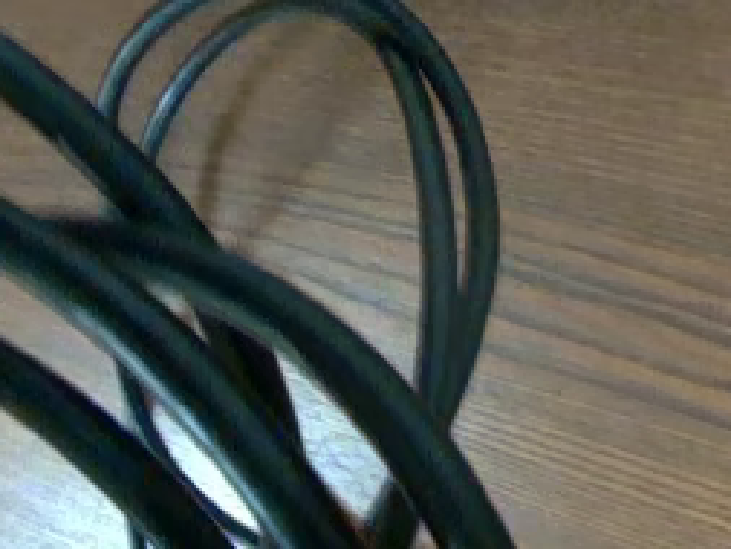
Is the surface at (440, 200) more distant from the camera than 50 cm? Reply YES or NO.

NO

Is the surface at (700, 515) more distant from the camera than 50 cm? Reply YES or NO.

NO

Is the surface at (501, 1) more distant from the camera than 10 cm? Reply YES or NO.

YES

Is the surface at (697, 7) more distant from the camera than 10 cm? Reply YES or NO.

YES

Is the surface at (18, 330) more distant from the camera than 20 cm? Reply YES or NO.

YES

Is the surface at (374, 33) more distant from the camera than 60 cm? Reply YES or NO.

NO

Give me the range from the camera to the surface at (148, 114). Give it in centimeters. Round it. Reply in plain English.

Estimated at 31 cm.

